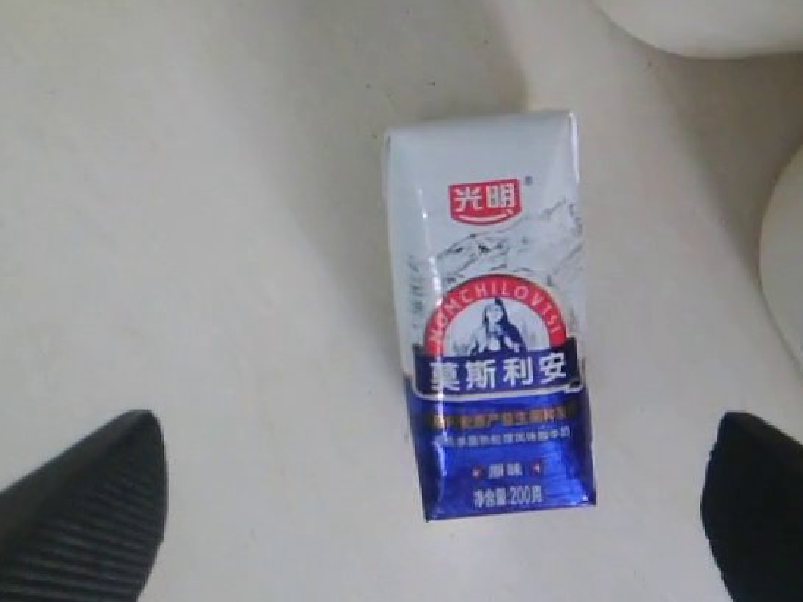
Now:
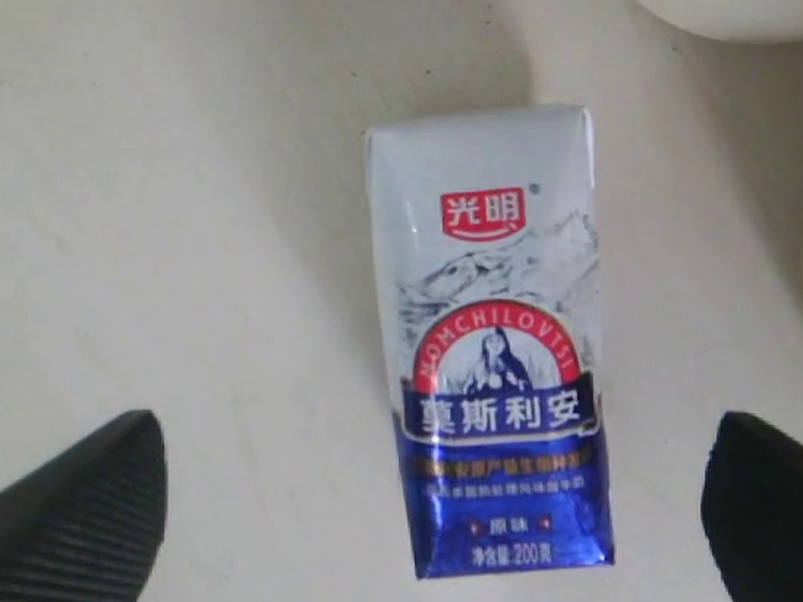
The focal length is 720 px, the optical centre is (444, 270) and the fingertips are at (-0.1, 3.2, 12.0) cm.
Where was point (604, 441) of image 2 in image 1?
[587, 399]
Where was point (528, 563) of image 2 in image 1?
[522, 503]
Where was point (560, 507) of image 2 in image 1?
[549, 454]
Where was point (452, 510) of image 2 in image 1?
[456, 458]
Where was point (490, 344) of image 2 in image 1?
[490, 313]
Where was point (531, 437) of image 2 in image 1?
[524, 392]
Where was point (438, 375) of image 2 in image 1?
[446, 340]
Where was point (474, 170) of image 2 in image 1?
[477, 165]
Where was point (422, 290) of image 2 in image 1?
[432, 268]
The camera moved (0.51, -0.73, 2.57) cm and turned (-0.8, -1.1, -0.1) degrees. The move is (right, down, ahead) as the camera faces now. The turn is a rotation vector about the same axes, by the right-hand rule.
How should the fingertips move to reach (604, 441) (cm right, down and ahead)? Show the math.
Same point in image 1: (587, 399)
Lens distortion: small
With the camera's turn undone = (587, 399) rotated by (0.8, 1.1, 0.1) degrees = (601, 389)
Parallax in y = 389 - 441 = -52 px
Pixels from centre = 389 - 270 = 119 px
Depth = (focal length × move down - pixels from centre × move ahead) / parallax = (720 × (-0.73) - 119 × 2.57) / (-52) = (-525.6 - 305.83) / (-52) = -831.43 / (-52) = 16.0 cm
Right of the camera = (x - centre x) × depth / focal length = (604 - 444) × 16.0 / 720 = 3.6 cm
Down from the camera = (y - centre y) × depth / focal length = (441 - 270) × 16.0 / 720 = 3.8 cm
From the fingertips = (right, down, depth) - fingertips = (3.6, 3.8, 16.0) - (-0.1, 3.2, 12.0) = (3.7, 0.6, 4.0) cm
Is that point where the fingertips would close? no
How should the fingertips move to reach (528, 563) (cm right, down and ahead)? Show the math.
Same point in image 1: (522, 503)
Lens distortion: small
With the camera's turn undone = (522, 503) rotated by (0.8, 1.1, 0.1) degrees = (535, 493)
Parallax in y = 493 - 563 = -70 px
Pixels from centre = 493 - 270 = 223 px
Depth = (focal length × move down - pixels from centre × move ahead) / parallax = (720 × (-0.73) - 223 × 2.57) / (-70) = (-525.6 - 573.11) / (-70) = -1098.71 / (-70) = 15.7 cm
Right of the camera = (x - centre x) × depth / focal length = (528 - 444) × 15.7 / 720 = 1.8 cm
Down from the camera = (y - centre y) × depth / focal length = (563 - 270) × 15.7 / 720 = 6.4 cm
From the fingertips = (right, down, depth) - fingertips = (1.8, 6.4, 15.7) - (-0.1, 3.2, 12.0) = (1.9, 3.2, 3.7) cm
Is that point where the fingertips would close? no
